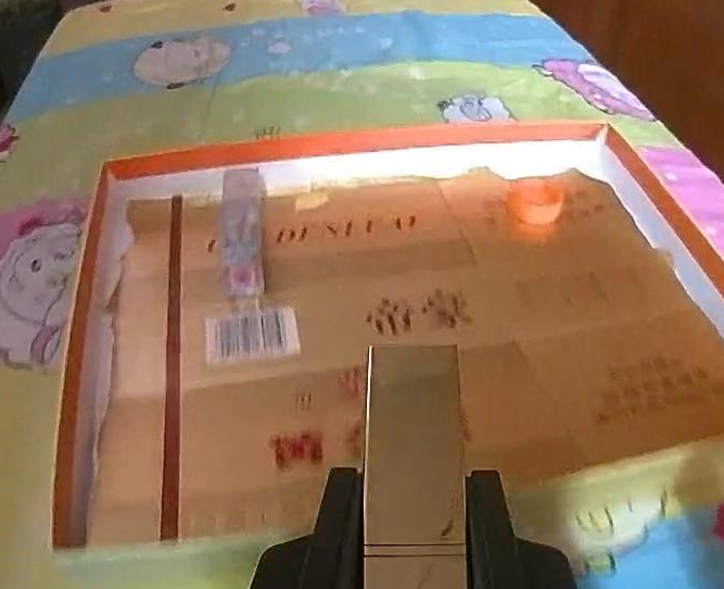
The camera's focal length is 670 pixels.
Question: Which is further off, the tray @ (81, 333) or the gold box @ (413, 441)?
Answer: the tray

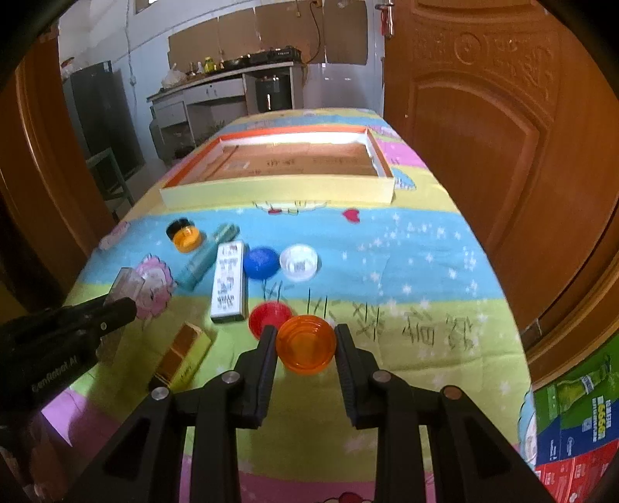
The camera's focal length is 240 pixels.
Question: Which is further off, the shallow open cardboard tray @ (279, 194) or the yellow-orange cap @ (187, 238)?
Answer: the shallow open cardboard tray

